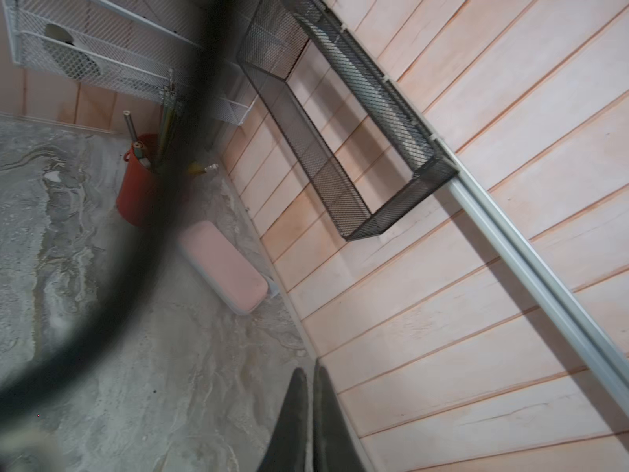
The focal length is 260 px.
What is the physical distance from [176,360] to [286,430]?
0.364 meters

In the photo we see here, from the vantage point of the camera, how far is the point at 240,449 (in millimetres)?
350

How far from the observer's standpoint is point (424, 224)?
0.409m

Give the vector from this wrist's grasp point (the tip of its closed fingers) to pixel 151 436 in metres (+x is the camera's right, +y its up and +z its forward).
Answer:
(-0.188, -0.165, 0.207)

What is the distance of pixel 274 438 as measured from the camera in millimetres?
65

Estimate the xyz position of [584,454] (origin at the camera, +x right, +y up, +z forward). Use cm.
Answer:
(32.5, -24.5, 32.4)

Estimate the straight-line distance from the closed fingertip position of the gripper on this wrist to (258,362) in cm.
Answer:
37.6

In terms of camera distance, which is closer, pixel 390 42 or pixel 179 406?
pixel 179 406

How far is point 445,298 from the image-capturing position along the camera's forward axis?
1.314 ft

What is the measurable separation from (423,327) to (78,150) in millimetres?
633

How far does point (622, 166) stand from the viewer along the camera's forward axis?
11.07 inches

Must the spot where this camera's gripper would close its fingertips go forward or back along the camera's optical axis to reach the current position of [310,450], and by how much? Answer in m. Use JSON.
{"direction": "forward", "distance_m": 0.101}

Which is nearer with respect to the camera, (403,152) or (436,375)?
(403,152)

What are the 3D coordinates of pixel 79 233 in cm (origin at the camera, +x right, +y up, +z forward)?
(-33.5, 0.3, 37.1)

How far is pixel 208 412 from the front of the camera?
35.1 centimetres

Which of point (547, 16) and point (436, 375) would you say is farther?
point (436, 375)

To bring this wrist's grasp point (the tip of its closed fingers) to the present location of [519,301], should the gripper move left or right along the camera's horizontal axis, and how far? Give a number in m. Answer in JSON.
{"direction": "right", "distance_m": 0.267}

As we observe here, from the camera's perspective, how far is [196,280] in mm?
442

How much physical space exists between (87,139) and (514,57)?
2.177ft

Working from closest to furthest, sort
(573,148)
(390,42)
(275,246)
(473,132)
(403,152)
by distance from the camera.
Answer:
1. (403,152)
2. (573,148)
3. (473,132)
4. (390,42)
5. (275,246)

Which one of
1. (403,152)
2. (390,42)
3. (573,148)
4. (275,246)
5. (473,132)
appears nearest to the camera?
(403,152)

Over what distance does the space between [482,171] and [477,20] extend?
0.183 meters

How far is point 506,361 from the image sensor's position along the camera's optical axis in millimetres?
363

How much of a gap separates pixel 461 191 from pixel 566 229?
0.120m

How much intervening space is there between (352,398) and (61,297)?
1.564 ft

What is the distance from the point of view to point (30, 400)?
26.2cm

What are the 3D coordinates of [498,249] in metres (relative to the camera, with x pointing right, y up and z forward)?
(0.218, -0.014, 0.315)
